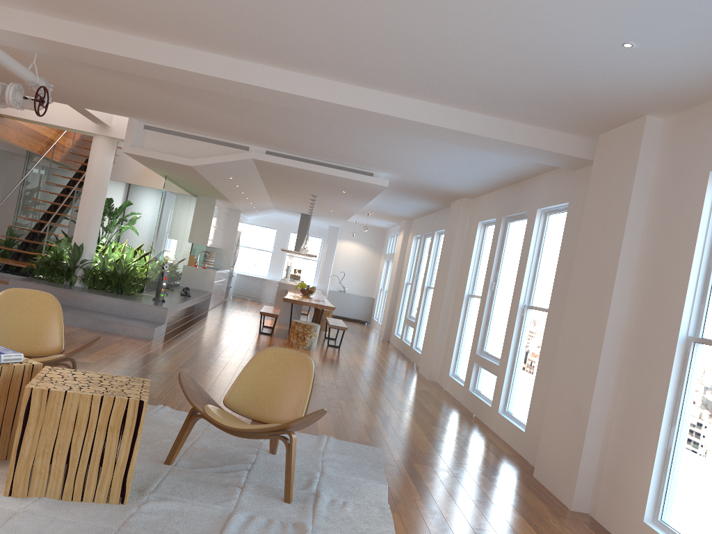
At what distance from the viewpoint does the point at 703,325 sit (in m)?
3.65

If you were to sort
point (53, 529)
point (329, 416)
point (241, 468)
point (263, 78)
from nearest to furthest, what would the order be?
point (53, 529) → point (241, 468) → point (263, 78) → point (329, 416)

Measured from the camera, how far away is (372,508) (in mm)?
3547

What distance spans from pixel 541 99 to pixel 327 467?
9.74 feet

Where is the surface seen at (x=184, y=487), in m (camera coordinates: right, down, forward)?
(-0.93, 1.20, 3.35)

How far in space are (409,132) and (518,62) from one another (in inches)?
66.0

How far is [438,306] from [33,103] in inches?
232

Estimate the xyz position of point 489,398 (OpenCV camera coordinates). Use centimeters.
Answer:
(148, 146, 684)

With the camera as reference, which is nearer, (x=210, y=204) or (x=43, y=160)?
(x=43, y=160)

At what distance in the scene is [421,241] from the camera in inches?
480

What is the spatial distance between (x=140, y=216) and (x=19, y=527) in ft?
34.8

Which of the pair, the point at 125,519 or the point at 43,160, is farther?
the point at 43,160

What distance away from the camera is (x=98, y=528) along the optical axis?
2707 mm

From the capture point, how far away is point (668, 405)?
3.68 m

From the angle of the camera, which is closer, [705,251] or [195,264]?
[705,251]

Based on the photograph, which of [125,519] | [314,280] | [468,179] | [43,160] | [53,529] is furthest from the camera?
[314,280]

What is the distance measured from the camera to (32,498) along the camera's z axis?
2.87 metres

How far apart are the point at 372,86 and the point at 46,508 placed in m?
3.60

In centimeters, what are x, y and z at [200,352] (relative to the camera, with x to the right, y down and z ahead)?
(-191, 105, 757)

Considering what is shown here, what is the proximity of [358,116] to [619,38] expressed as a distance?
2.39 metres

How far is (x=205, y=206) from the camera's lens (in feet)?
41.5

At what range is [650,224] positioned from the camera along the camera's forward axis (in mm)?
4212

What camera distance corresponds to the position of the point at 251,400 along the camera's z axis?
3978 millimetres
